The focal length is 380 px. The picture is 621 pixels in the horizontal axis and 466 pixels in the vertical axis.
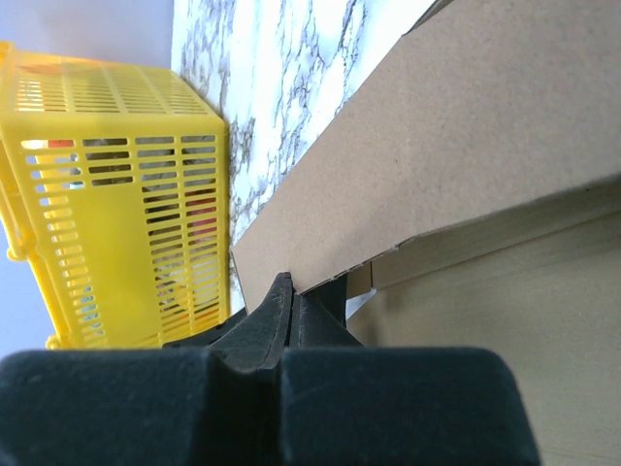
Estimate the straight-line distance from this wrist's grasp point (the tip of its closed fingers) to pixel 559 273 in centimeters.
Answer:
10.8

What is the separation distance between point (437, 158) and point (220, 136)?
1.360 feet

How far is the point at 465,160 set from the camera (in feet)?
0.28

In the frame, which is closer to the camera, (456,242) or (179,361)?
(179,361)

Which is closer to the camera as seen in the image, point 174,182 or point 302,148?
point 302,148

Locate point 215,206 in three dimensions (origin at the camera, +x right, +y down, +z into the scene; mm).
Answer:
(-131, -39, 515)

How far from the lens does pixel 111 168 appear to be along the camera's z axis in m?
0.41

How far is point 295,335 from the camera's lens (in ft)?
0.29

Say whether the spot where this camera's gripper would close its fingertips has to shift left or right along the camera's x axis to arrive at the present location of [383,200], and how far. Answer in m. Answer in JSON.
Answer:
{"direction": "right", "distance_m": 0.025}

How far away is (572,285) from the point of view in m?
0.15

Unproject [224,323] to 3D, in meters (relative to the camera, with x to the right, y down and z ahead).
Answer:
(-0.063, 0.063, 0.270)

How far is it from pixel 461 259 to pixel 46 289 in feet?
1.46

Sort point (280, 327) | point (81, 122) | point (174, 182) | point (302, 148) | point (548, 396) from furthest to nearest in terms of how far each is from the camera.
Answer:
point (174, 182) > point (81, 122) > point (302, 148) > point (548, 396) > point (280, 327)

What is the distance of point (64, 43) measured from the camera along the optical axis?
569 millimetres

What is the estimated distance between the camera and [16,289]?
2.469ft

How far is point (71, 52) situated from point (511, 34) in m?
0.70

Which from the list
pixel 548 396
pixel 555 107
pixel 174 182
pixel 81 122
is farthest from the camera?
pixel 174 182

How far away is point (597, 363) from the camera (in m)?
0.15

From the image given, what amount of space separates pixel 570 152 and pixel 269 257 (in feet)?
0.42

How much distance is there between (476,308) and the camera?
0.644ft

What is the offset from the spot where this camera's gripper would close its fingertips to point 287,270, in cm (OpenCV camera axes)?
(-0.4, -0.5, 0.9)

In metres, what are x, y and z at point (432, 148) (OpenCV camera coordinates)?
(0.028, -0.021, 0.090)

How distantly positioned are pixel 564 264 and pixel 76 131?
41.6 centimetres

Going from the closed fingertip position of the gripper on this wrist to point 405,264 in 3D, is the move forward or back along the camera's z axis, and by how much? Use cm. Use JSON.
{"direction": "forward", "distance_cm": 8.7}

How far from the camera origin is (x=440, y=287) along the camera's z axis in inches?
8.49

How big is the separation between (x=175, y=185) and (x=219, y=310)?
24.7cm

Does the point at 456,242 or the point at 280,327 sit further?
the point at 456,242
